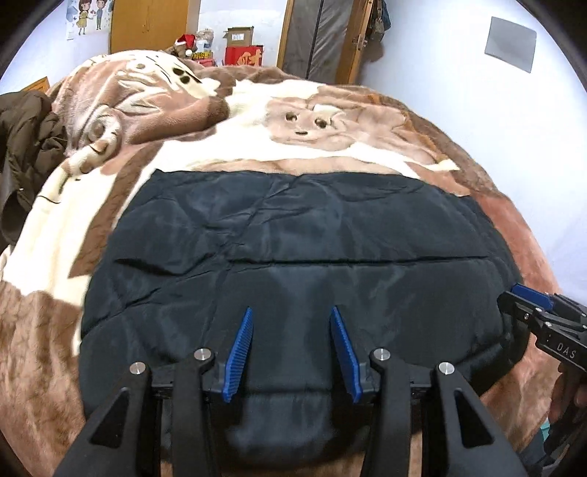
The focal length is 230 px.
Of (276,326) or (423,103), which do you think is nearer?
(276,326)

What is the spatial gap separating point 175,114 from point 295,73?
270.9cm

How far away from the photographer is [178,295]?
12.9 centimetres

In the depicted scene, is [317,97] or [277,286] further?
[317,97]

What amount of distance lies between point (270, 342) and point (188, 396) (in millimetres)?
72

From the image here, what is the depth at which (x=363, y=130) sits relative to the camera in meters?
0.55

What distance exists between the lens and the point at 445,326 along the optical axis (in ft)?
0.39

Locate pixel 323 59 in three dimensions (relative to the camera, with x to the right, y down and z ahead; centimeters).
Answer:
(42.7, -246.9, 209.3)

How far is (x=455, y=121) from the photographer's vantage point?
100.9cm

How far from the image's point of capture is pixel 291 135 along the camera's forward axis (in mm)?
465

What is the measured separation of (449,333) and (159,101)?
2.094 ft

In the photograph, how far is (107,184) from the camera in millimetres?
294

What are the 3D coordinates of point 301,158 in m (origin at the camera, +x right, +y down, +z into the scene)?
(0.021, -0.171, 0.390)

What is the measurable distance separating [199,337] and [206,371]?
57 mm

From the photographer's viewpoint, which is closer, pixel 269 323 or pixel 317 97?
pixel 269 323

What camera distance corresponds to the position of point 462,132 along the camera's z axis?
988 mm

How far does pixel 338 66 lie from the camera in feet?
7.23
